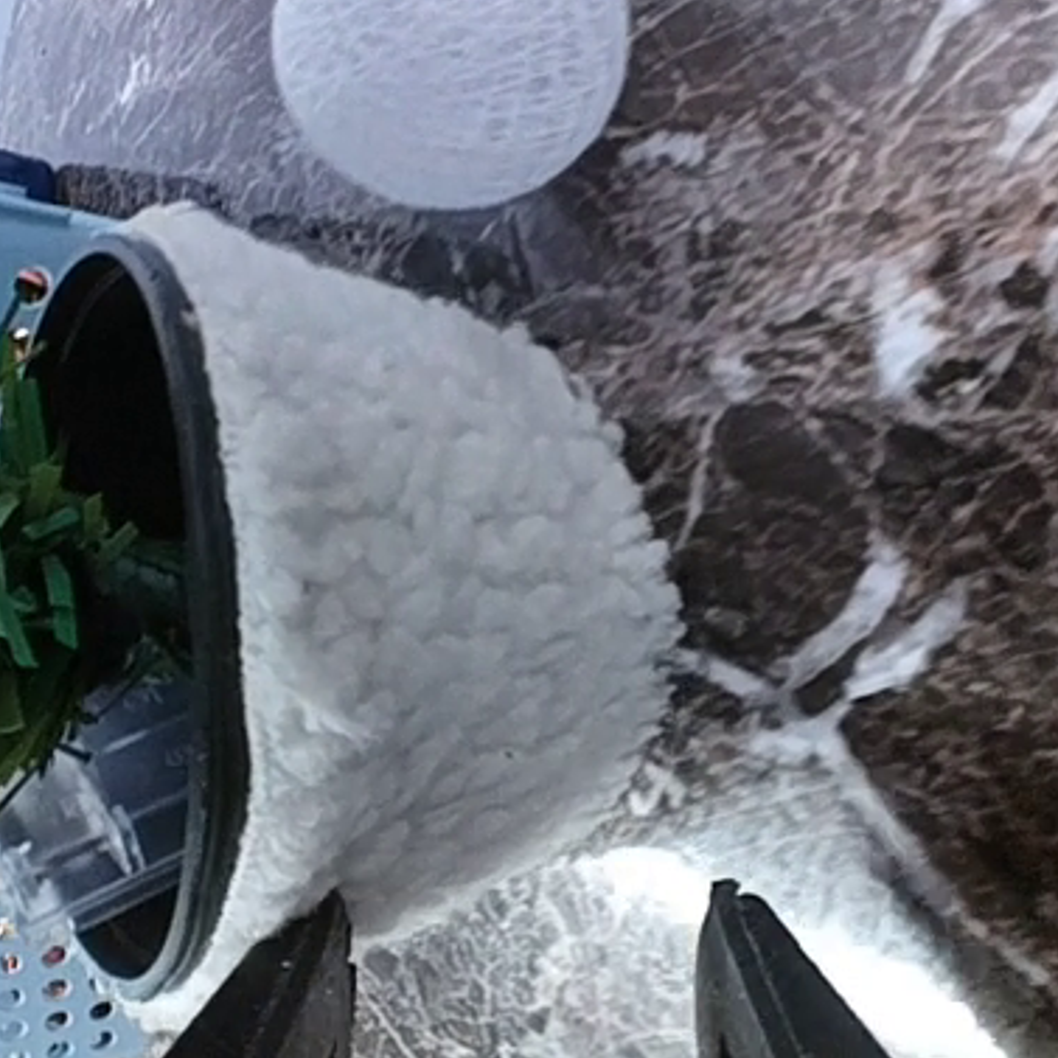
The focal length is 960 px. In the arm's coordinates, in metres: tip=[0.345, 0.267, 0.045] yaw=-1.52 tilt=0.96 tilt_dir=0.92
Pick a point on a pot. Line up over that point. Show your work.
Pot: pixel (433, 593)
Where the gripper would land: (723, 867)
Gap right in the image ≈ -0.005 m
Gap up in the image ≈ 0.037 m
Image right, in the arm's axes = (cos(yaw), sin(yaw)) = (cos(-1.52), sin(-1.52)) = (0.051, -0.999)
Image up, in the arm's axes = (-sin(yaw), cos(yaw)) = (0.999, 0.051)
Move = gap right × image right + gap up × image up = -0.005 × (0.051, -0.999) + 0.037 × (0.999, 0.051) = (0.037, 0.007) m
Target = tip + move = (0.345, 0.267) + (0.037, 0.007) = (0.382, 0.274) m
Distance to move = √(0.037² + 0.007²) = 0.038 m
Lined up before moving (within 0.02 m)? 0.038 ≥ 0.02, so no
